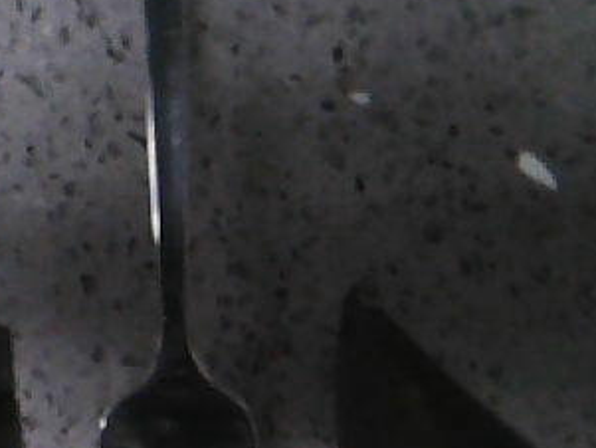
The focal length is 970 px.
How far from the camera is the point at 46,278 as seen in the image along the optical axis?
156 millimetres

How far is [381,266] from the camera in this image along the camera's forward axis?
16.4 centimetres

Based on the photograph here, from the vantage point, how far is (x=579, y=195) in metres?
0.167

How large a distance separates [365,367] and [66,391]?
7.4 centimetres

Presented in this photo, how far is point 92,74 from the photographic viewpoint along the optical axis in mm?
152

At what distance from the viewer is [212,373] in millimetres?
161

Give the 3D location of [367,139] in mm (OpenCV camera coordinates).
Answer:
(11, -14, 160)

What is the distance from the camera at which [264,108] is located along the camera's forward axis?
157 millimetres

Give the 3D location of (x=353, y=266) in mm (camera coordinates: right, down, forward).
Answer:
(9, 7, 163)

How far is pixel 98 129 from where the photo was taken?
0.153 metres

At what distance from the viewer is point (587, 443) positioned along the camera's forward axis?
0.174 meters

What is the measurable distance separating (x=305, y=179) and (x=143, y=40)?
0.113ft

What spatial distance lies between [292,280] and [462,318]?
0.028 m

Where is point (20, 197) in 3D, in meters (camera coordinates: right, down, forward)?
(-0.044, -0.004, 0.153)

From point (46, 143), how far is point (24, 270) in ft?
0.069

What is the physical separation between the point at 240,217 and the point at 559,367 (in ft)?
0.189

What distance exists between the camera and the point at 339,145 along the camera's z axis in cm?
16.0
